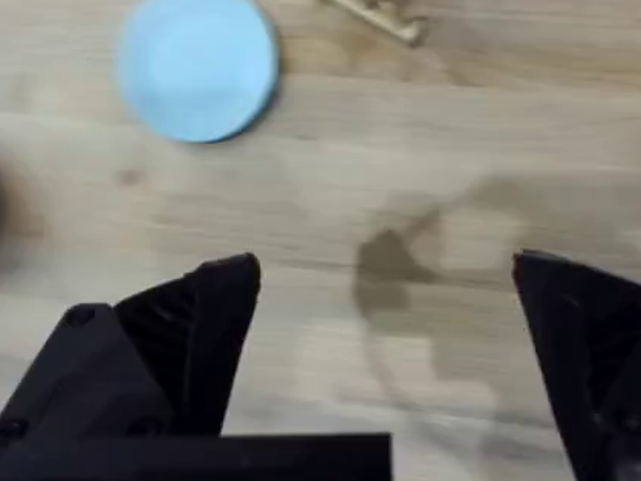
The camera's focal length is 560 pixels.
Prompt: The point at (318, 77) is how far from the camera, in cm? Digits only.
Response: 39.3

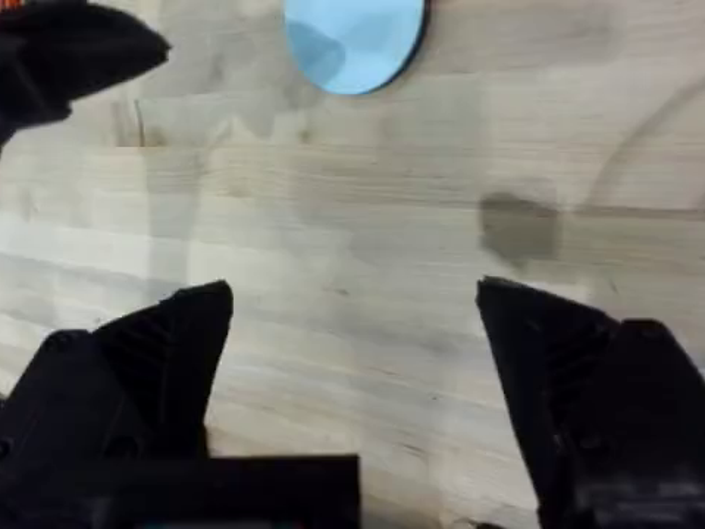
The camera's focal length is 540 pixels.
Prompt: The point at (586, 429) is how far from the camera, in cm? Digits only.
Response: 16.2

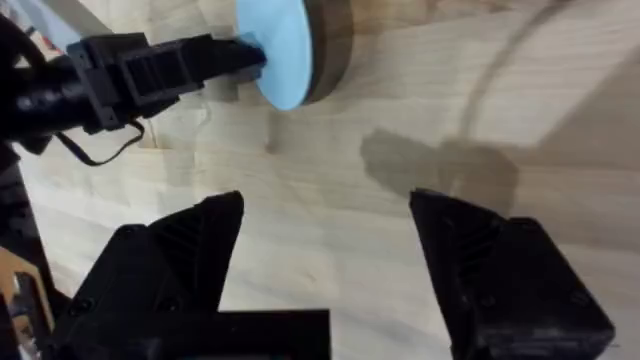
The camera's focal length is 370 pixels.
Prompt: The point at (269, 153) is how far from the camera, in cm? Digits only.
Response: 34.8

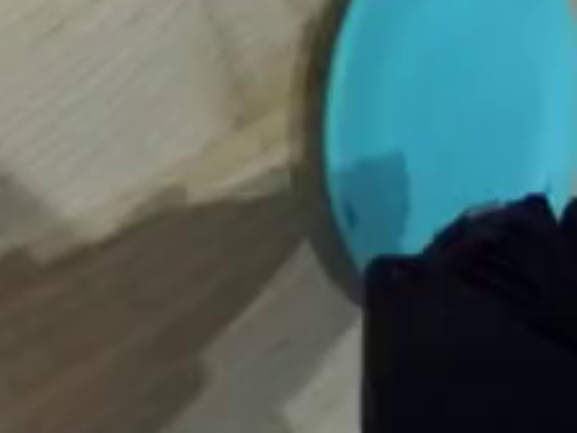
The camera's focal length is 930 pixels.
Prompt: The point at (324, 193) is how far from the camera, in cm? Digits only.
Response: 22.4

